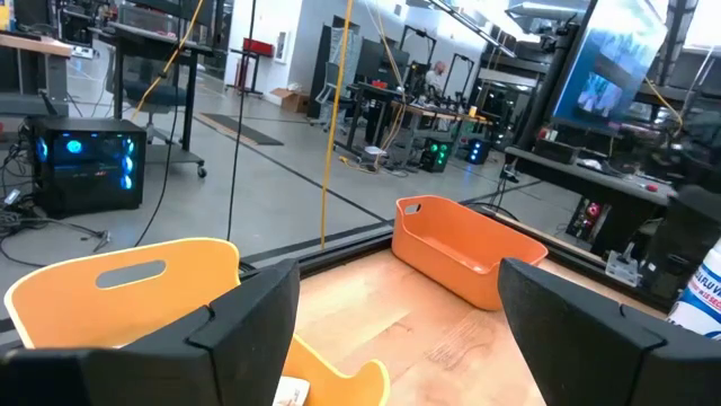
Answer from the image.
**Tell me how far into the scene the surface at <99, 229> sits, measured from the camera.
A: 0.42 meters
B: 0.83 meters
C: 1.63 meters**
C

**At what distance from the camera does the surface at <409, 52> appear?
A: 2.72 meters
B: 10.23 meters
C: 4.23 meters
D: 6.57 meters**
C

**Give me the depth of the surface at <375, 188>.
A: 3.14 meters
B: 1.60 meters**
A

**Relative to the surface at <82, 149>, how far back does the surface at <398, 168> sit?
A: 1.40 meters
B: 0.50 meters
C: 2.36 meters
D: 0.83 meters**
C

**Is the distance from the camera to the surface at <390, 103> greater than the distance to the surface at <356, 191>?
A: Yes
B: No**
A

